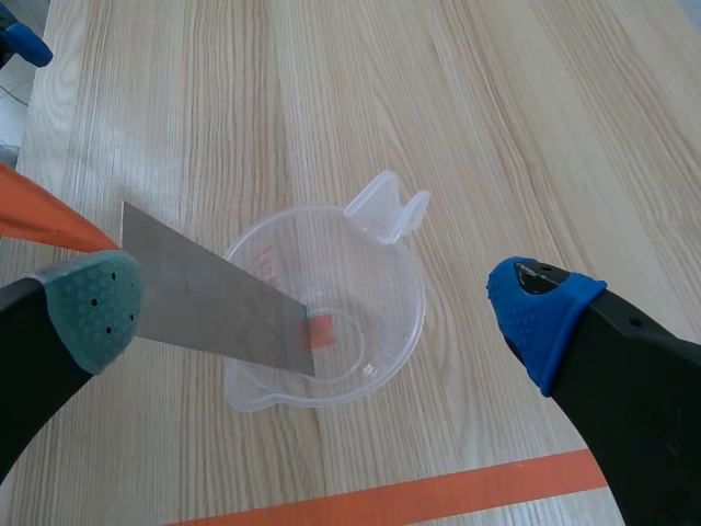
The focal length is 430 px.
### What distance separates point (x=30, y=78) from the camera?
369 millimeters

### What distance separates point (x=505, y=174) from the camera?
337 millimeters

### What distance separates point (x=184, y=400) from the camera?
258 millimeters

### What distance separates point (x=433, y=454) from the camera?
247 millimeters

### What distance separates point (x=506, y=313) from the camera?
107 millimeters

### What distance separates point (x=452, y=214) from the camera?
319 millimeters

